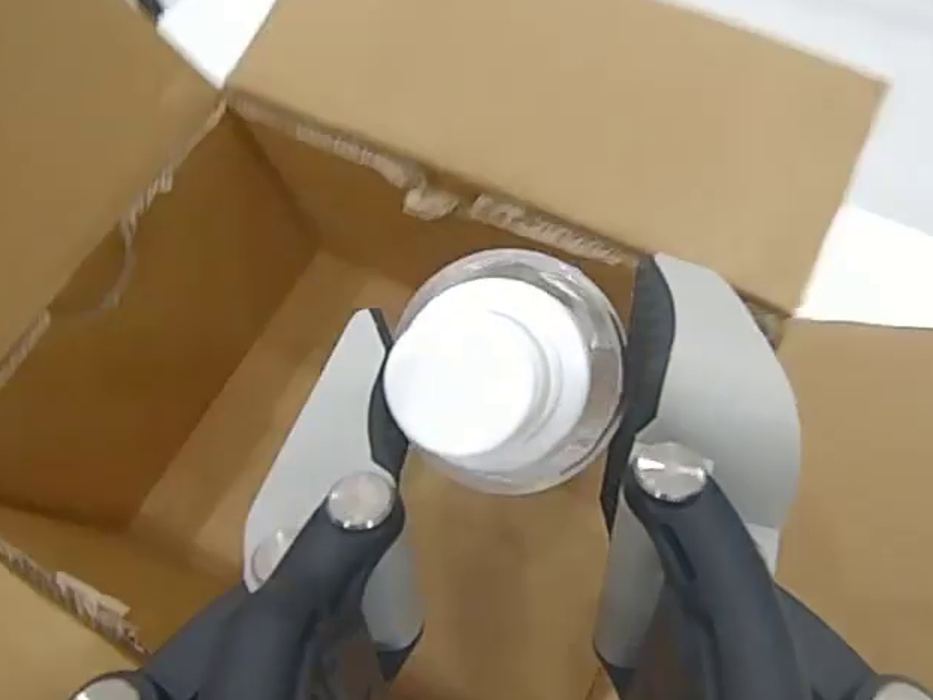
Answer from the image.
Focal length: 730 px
For the shortest reach from an image edge to the box near x=71, y=275, should the arm enter from the right or left edge?
left
Taking x to grow rightward, would the offset dx = x_object - x_centre for the box near x=71, y=275 be positive or negative?
negative
